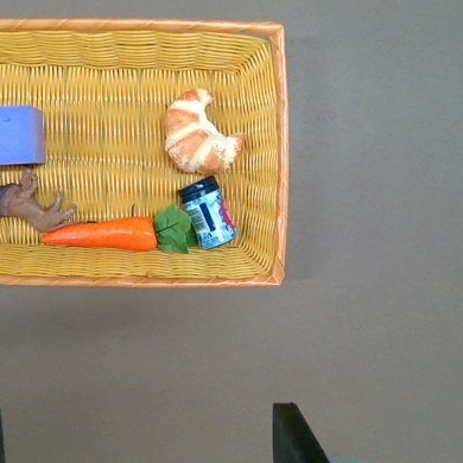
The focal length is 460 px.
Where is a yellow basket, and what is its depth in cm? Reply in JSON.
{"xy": [102, 76], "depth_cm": 54.2}
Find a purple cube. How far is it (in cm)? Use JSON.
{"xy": [10, 129], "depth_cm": 49.5}
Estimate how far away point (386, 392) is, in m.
0.604
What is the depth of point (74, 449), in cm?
61.5
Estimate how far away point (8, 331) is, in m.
0.592
